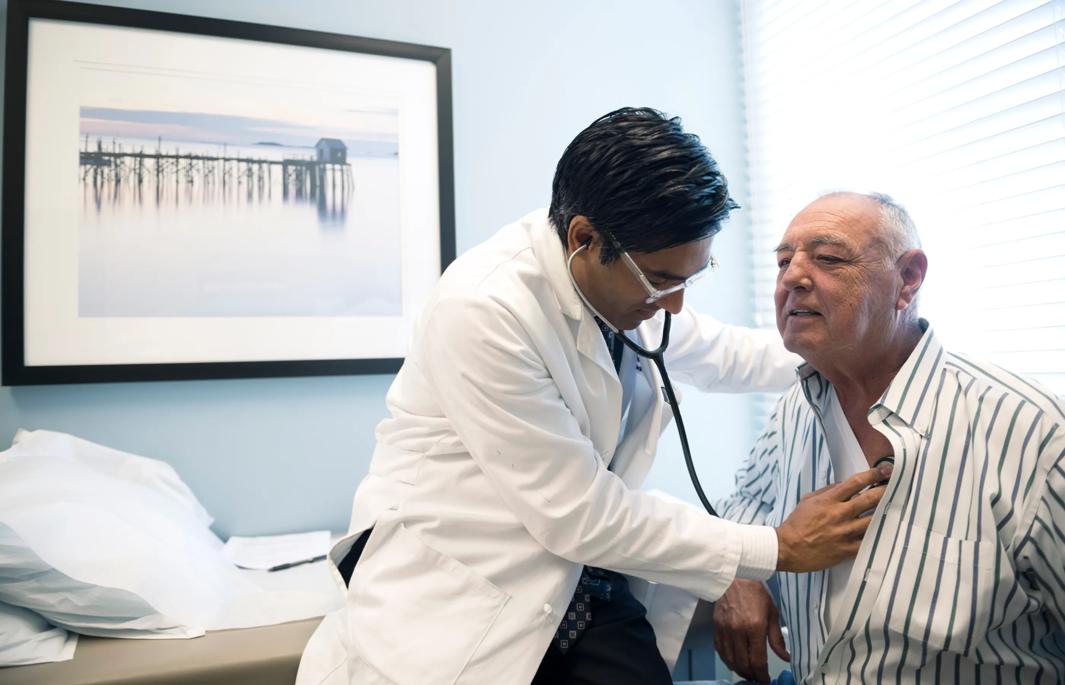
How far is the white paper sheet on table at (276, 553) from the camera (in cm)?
161.5
